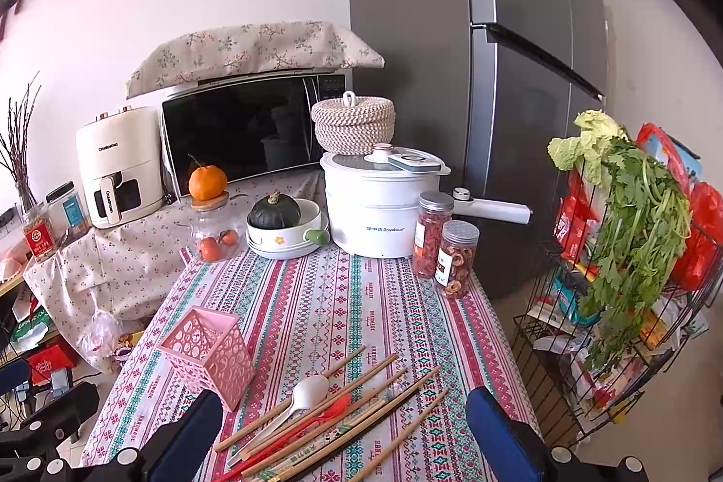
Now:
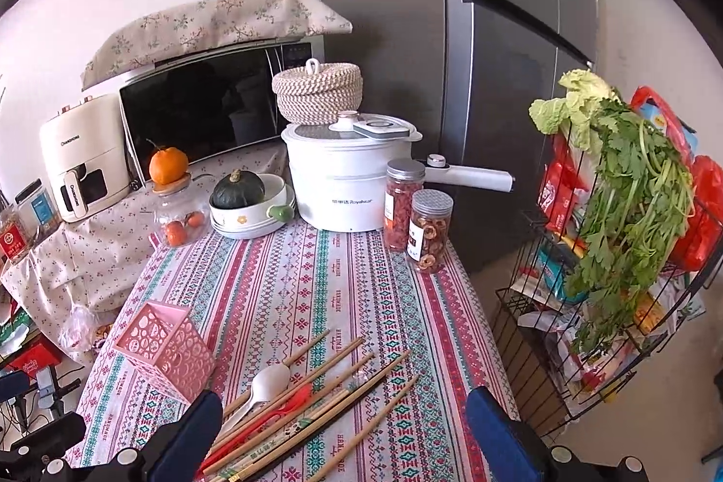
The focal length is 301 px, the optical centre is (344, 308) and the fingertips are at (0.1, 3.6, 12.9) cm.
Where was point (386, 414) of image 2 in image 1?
[419, 422]
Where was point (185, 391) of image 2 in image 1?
[227, 395]
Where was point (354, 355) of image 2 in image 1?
[389, 370]
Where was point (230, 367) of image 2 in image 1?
[269, 376]
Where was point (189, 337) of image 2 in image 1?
[236, 343]
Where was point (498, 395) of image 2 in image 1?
[520, 406]
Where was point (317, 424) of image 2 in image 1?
[356, 430]
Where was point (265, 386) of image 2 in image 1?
[306, 395]
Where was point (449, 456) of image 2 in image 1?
[478, 460]
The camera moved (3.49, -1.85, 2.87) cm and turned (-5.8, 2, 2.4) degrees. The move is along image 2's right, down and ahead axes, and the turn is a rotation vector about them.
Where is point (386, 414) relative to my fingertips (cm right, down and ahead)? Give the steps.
In image 1: (419, 422)
Lens distortion: too large to triangulate
Depth by eye ≈ 30.2 cm
Right of the camera ≈ 4.5 cm
Down from the camera ≈ 11.1 cm
Offset = (right, down, depth) − fingertips = (4.5, 11.1, 30.2) − (0.1, 3.6, 12.9) = (4.4, 7.5, 17.3) cm
Between the fingers? no
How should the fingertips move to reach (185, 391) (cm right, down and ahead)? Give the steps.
In image 1: (227, 395)
Lens distortion: too large to triangulate
Depth by eye ≈ 29.6 cm
Right of the camera ≈ -17.9 cm
Down from the camera ≈ 9.3 cm
Offset = (right, down, depth) − fingertips = (-17.9, 9.3, 29.6) − (0.1, 3.6, 12.9) = (-18.0, 5.7, 16.7) cm
Between the fingers? no
